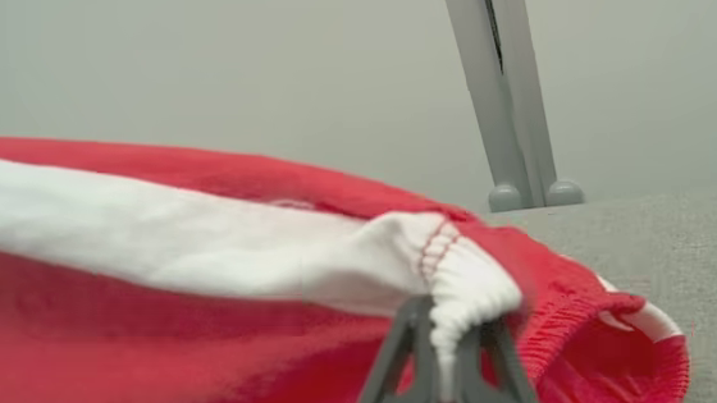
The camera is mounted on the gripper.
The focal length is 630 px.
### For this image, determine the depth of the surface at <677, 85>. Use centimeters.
around 59.8 centimeters

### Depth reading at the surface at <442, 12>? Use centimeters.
around 66.5 centimeters

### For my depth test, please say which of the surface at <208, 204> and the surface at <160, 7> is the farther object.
the surface at <160, 7>

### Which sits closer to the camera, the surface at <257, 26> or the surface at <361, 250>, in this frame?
the surface at <361, 250>

